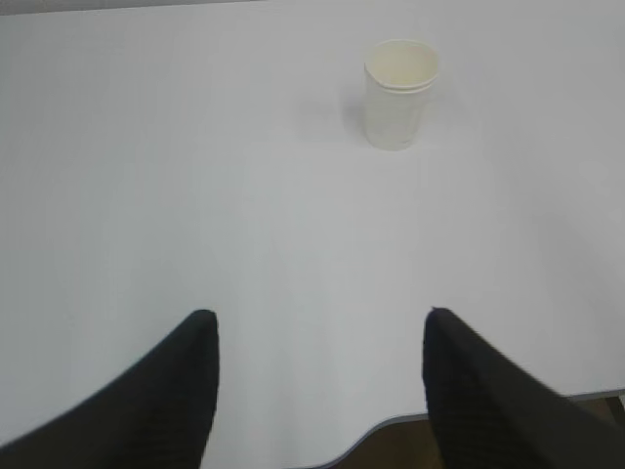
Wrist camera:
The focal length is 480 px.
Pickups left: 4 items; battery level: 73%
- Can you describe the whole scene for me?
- A mostly bare, pale surface fills the view, with a single off-white, cup-like object standing on it toward the far side. Two dark gripper fingers reach in from the bottom, and a patch of brown shows past the near edge of the surface.
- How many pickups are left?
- 4 items
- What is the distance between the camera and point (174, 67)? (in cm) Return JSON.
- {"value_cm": 57.5}
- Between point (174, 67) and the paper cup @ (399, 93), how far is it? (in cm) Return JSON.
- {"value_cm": 29.2}
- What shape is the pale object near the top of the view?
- It is roughly a cylinder with a round end, slightly narrower toward the bottom of the picture.
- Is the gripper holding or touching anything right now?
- No, there is nothing between its two dark fingers.
